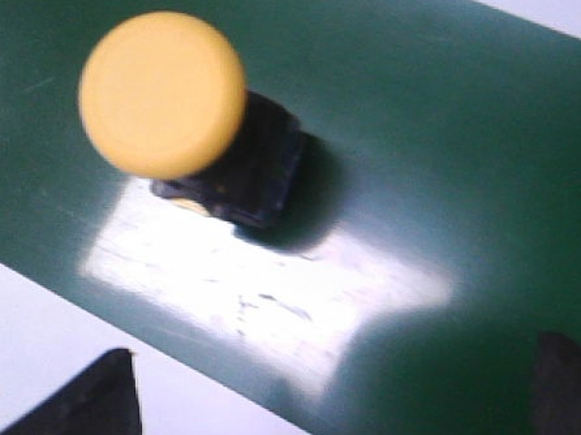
1. Whether the yellow button at (160, 87) is to the gripper's right. Answer yes or no.
no
2. Report the distance the yellow button at (160, 87) lies ahead of the fingertips along the gripper's heading. Use millimeters. Leave out the unit.
36
3. From the wrist camera's point of view, how high or low is the yellow button at (160, 87) relative to the gripper's aim in millimeters? Leave out the unit. Use signs: + is up.
49
